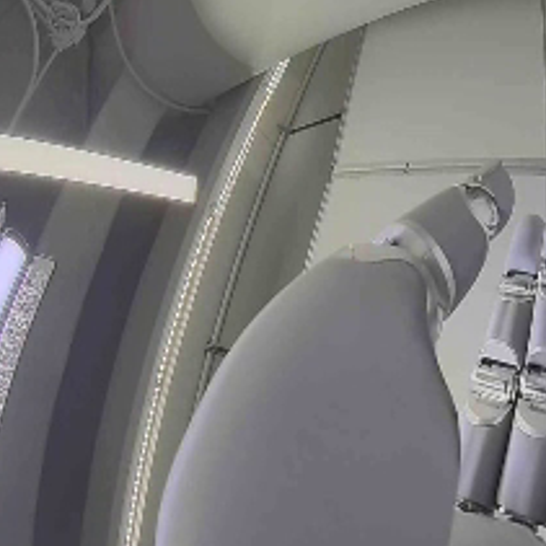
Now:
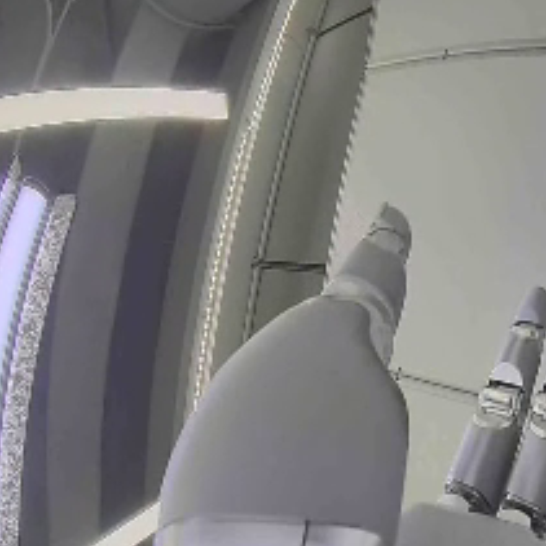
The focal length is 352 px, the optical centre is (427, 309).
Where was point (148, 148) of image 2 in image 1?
[111, 222]
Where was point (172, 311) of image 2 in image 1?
[122, 386]
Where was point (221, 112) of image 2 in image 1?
[188, 194]
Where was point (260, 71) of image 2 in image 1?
[229, 160]
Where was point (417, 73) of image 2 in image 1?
[378, 183]
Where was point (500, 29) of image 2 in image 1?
[456, 147]
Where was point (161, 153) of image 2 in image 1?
[122, 231]
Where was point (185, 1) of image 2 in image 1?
[165, 78]
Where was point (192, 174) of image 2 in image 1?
[154, 251]
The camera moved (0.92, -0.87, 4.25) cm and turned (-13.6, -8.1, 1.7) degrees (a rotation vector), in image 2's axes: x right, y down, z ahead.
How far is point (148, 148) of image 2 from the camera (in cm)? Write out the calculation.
Same point in image 1: (111, 222)
Lens distortion: too large to triangulate
Depth by eye ≈ 128.0 cm
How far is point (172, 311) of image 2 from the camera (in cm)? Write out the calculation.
Same point in image 1: (122, 386)
Lens distortion: too large to triangulate
Depth by eye ≈ 135.7 cm
